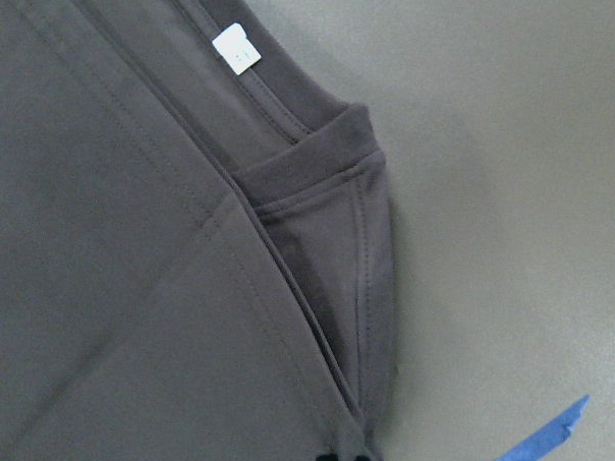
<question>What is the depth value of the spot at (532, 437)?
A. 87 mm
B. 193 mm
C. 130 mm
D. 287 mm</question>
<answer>B</answer>
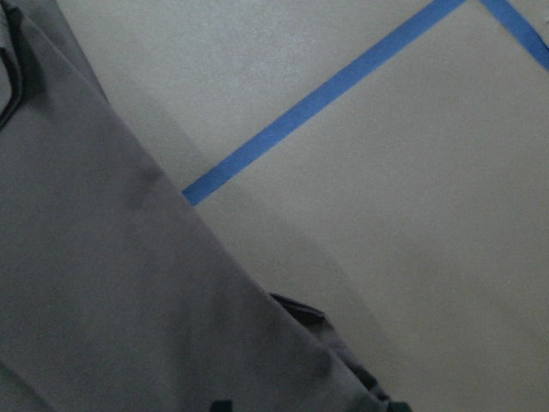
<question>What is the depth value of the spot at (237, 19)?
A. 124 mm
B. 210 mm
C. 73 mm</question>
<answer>B</answer>
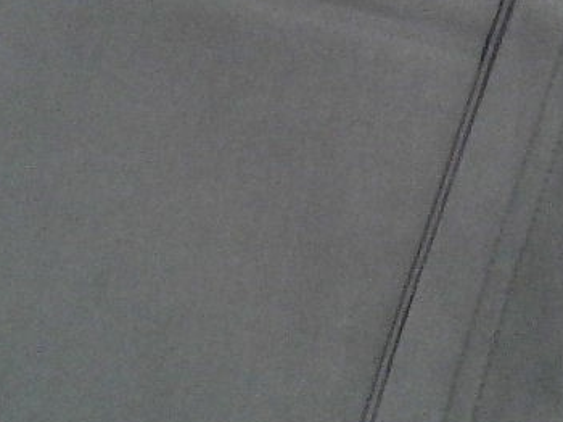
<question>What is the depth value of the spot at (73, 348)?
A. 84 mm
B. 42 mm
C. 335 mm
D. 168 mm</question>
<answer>D</answer>
